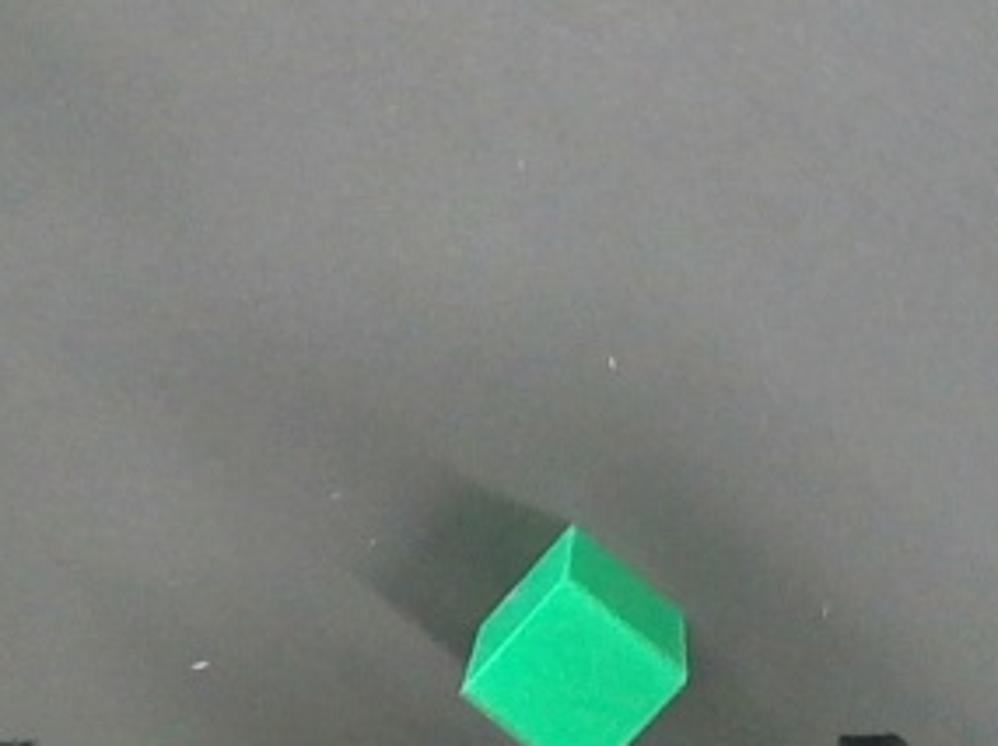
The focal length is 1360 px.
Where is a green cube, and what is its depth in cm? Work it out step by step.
Pixel: (583, 653)
Edges: (513, 737), (643, 581)
Size in the image = sqrt((643 - 513)^2 + (737 - 581)^2) = 203 px
Real size: about 4.5 cm
Distance from the camera = focal length * real size / size in the image = 1360 * 4.5 / 203 = 30.1 cm
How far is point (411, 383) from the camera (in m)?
0.310
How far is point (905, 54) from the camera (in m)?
0.289
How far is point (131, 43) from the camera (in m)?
0.301
